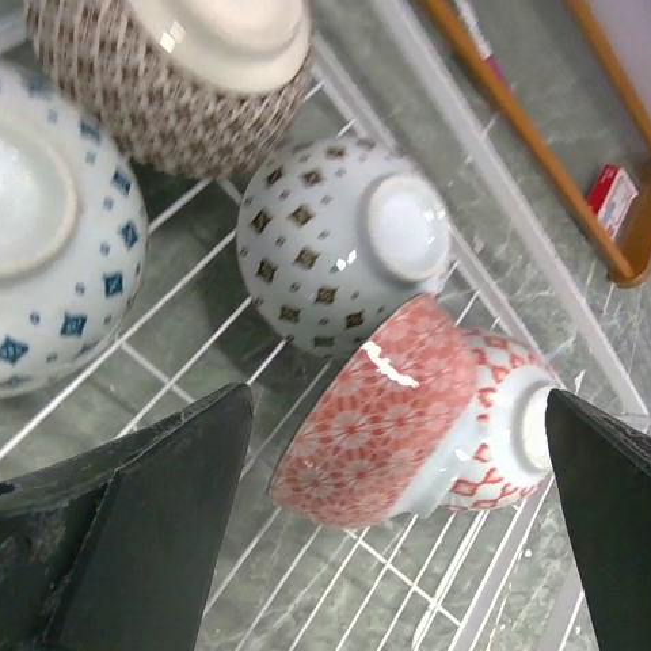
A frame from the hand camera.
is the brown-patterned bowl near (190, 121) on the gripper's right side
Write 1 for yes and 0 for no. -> 0
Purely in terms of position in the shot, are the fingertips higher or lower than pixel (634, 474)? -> Higher.
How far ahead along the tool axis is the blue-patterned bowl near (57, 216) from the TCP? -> About 4.3 cm.
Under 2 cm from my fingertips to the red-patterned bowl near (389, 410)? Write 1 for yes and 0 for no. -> 0
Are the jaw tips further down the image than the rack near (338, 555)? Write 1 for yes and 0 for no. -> 0.
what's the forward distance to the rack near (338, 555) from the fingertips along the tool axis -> About 2.1 cm.
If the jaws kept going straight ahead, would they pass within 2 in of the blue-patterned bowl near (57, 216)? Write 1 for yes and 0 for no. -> 0
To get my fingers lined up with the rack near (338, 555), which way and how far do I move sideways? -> Left 4.0 cm.
